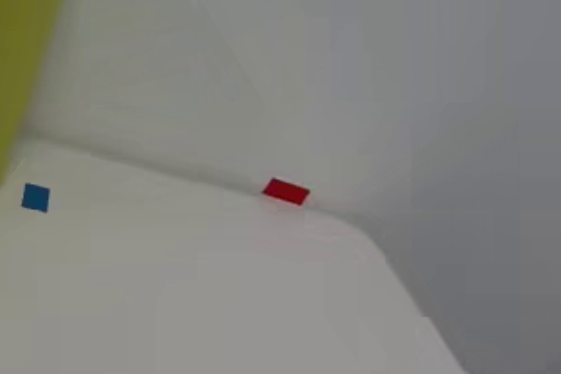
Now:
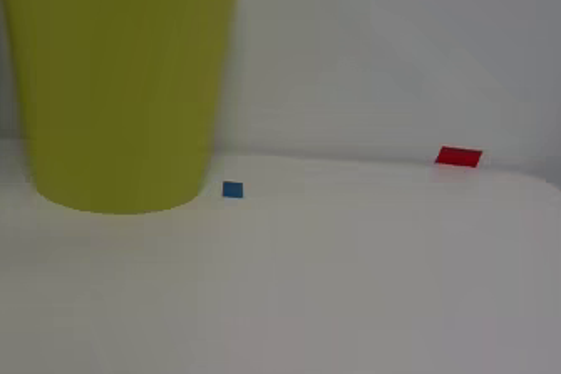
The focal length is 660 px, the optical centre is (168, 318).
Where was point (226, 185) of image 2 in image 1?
[29, 189]
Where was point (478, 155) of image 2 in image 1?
[305, 193]
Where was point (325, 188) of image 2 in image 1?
[146, 211]
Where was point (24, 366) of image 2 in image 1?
out of view
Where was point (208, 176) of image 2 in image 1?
[10, 173]
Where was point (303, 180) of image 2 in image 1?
[123, 195]
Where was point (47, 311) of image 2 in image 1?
out of view
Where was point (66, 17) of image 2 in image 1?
out of view
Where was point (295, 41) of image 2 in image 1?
[135, 29]
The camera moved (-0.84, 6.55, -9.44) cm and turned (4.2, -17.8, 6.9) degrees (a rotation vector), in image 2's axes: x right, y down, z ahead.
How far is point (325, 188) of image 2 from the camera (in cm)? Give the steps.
Match in image 1: (146, 211)
Lens distortion: small
Without the rotation = (146, 211) rotated by (-4.2, 17.8, -6.9) degrees = (344, 248)
Parallax in y = 248 - 188 = 60 px
Pixels from centre = 248 - 318 = -70 px
Depth = (focal length * move down - pixels from centre * move ahead) / parallax = (660 * 6.55 - (-70) * (-9.44)) / 60 = (4323 - 660.8) / 60 = 3662.2 / 60 = 61.0 cm
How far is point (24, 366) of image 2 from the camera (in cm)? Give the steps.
Match in image 1: out of view, so can't triangulate
Depth by eye ≈ 37.1 cm
